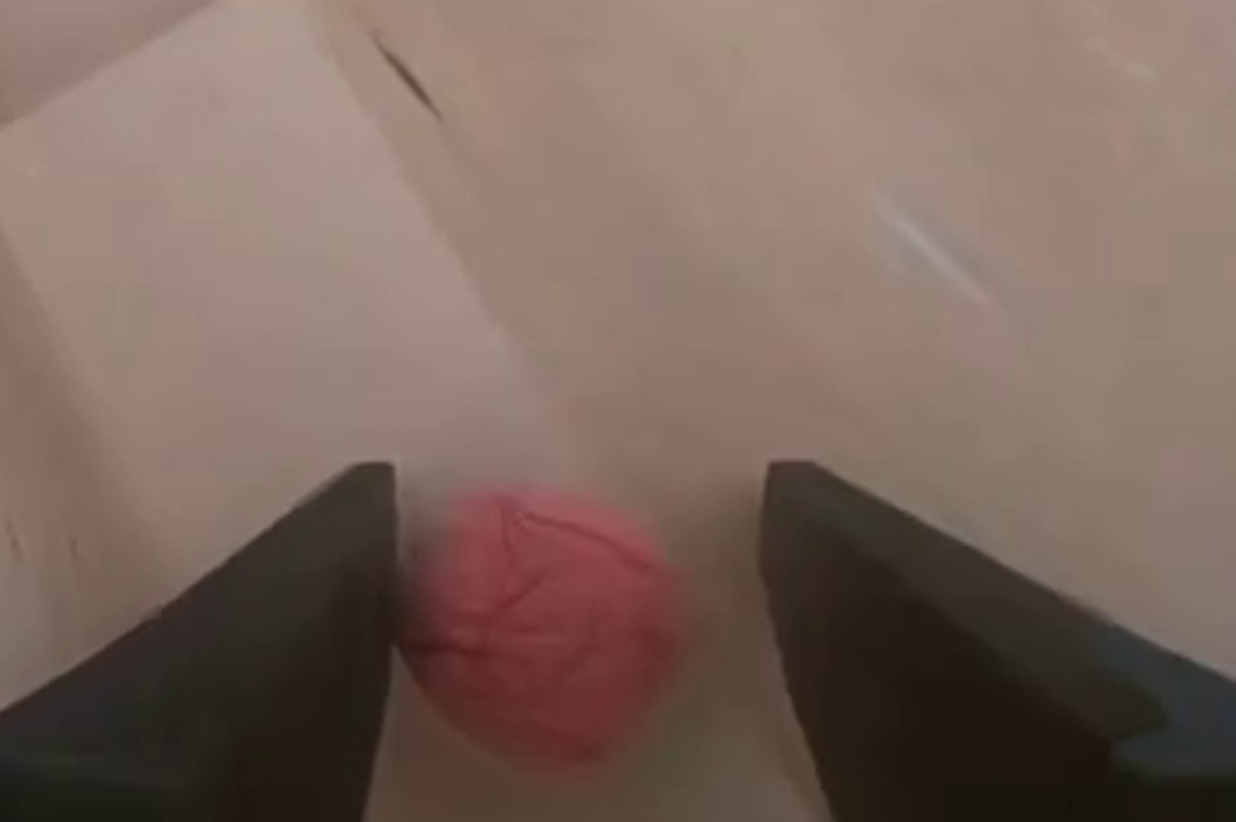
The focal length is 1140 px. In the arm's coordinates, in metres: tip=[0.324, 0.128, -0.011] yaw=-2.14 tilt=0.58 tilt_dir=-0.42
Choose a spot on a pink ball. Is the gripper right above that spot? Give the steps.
Pink ball: at (540, 592)
Where the gripper would land: (597, 493)
Error right in the image: about -0.005 m
Error up in the image: about -0.009 m
Image right, in the arm's axes = (cos(yaw), sin(yaw)) = (cos(-2.14), sin(-2.14)) = (-0.539, -0.842)
Image up, in the arm's axes = (-sin(yaw), cos(yaw)) = (0.842, -0.539)
Move = error right * image right + error up * image up = -0.005 * (-0.539, -0.842) + (-0.009) * (0.842, -0.539) = (-0.005, 0.009) m
New position = tip + move = (0.324, 0.128) + (-0.005, 0.009) = (0.319, 0.137) m
Length of the move = sqrt((-0.005)^2 + 0.009^2) = 0.010 m
Lined up (within 0.02 m)? 0.010 < 0.02, so yes
